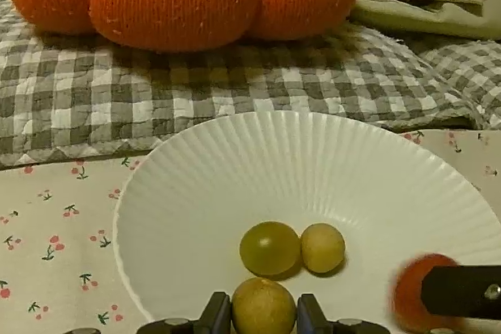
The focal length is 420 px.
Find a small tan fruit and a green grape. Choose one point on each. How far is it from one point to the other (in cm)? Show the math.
Small tan fruit: pixel (322, 248), depth ~ 22.2 cm
Green grape: pixel (268, 248), depth ~ 21.5 cm
Gap in the image plane ~ 2.9 cm
Depth gap = 22.2 - 21.5 = 0.7 cm
Distance = sqrt(gap in the image plane**2 + depth gap**2) = sqrt(2.9**2 + 0.7**2) = 3.0 cm
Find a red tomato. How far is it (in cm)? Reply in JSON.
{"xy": [409, 294], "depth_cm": 16.8}
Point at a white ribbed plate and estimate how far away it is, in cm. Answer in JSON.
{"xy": [327, 163], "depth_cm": 28.1}
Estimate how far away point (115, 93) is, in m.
0.297
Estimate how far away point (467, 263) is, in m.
0.213
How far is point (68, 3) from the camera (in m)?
0.274
